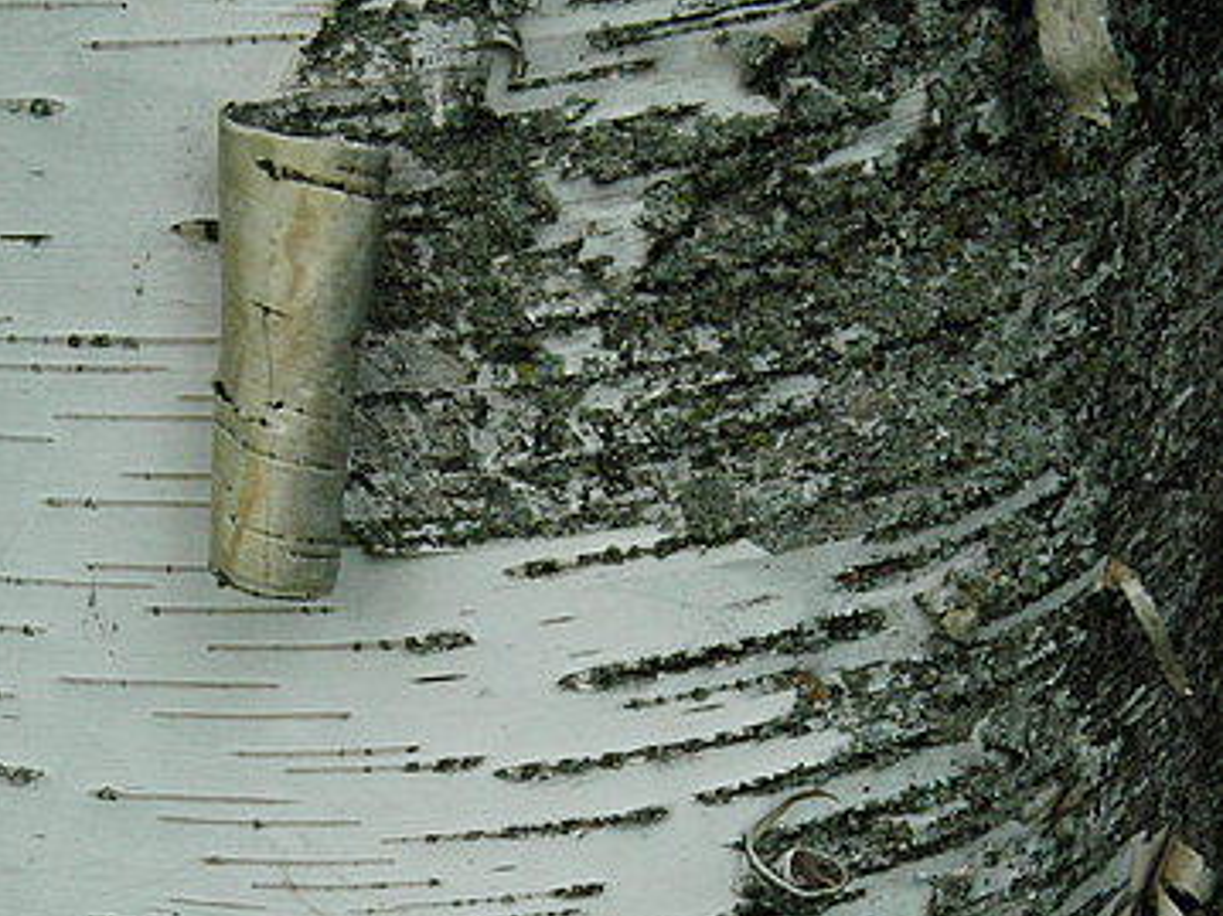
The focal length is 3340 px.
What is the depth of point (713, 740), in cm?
62.5
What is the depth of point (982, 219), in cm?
61.5
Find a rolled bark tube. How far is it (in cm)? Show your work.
Pixel: (287, 349)
Opposite edges: (274, 594), (301, 137)
Size in pixels = √((301 − 274)² + (594 − 137)²) = 458 px
Physical size ≈ 8.0 cm
Depth = focal length × physical size ÷ size in pixels = 3340 × 8.0 ÷ 458 = 58.3 cm
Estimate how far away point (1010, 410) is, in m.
0.63
